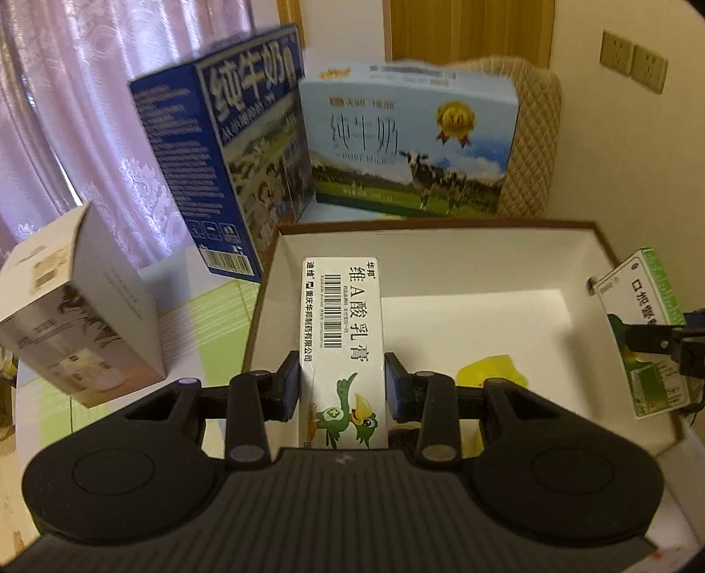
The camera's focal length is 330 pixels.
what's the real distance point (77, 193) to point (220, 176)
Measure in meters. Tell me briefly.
About 1.092 metres, straight-line.
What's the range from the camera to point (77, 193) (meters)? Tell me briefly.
Roughly 0.897 metres.
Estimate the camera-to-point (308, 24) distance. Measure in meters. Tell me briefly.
Around 0.586 metres.
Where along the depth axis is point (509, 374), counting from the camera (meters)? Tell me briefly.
About 0.291 metres.
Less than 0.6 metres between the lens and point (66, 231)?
Yes
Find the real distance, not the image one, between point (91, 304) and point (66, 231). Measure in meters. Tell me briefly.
I get 0.082 metres.
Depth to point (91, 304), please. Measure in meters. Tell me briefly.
Its depth is about 0.218 metres.
